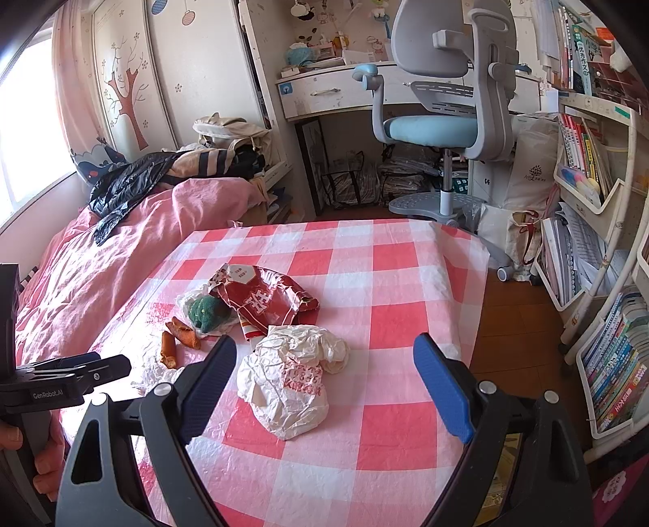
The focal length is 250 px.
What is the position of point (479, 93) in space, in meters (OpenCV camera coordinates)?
(0.292, -0.338, 0.308)

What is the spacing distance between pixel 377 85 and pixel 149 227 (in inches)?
22.94

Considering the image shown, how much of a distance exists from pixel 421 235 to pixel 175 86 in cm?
121.4

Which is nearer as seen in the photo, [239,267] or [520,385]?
[239,267]

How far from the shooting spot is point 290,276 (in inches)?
11.01

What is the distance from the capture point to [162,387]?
0.218 ft

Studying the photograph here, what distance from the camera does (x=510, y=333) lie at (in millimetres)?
520

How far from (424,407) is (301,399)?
81 millimetres

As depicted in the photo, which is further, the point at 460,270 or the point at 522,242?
the point at 522,242

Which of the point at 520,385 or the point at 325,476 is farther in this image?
the point at 520,385

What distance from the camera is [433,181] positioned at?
3.680 feet

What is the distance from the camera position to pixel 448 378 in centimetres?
7.6

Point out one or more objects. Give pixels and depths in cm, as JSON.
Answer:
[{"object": "grey-blue desk chair", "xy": [442, 101], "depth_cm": 40.4}, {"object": "crumpled white paper bag", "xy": [288, 381], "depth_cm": 15.3}, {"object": "red wrapper", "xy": [263, 300], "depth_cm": 23.8}]

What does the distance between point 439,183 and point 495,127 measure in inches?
33.03

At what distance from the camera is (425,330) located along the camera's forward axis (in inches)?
7.30

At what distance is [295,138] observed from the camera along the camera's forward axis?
955mm

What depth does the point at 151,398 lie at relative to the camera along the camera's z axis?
2.37 inches

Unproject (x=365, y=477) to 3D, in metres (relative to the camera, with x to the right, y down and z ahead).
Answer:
(0.024, 0.120, 0.110)
